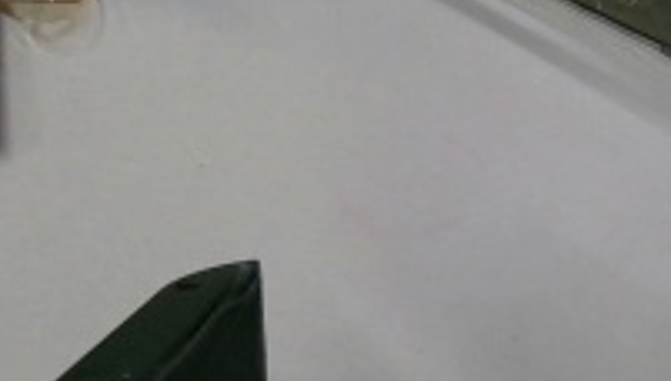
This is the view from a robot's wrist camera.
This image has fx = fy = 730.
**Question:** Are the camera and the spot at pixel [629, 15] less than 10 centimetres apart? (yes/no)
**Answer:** no

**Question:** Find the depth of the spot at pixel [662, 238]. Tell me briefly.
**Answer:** Roughly 16.4 centimetres.

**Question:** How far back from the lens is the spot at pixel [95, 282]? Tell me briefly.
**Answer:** Looks like 18.5 centimetres.

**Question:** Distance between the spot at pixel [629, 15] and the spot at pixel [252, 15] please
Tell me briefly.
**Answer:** Straight line: 12.9 centimetres.

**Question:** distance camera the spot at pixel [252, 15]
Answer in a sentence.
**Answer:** It's about 26.8 centimetres away.

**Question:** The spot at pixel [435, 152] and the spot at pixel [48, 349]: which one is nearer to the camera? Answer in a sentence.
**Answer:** The spot at pixel [48, 349] is closer.

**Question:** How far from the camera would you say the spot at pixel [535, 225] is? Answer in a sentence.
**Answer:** It's about 17.5 centimetres away.

